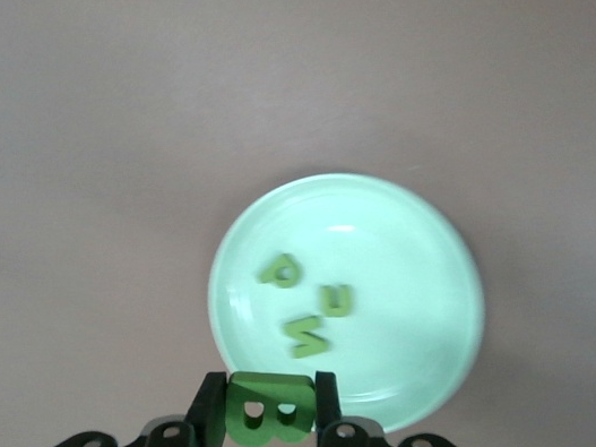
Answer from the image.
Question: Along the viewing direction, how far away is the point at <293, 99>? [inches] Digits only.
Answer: 13.4

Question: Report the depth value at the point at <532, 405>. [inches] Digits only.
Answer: 12.6

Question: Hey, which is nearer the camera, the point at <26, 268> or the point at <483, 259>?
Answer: point at <483, 259>

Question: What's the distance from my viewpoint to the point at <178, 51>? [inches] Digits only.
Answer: 14.1

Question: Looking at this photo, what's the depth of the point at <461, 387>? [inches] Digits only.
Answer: 13.0

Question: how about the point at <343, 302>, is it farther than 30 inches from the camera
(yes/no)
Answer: no

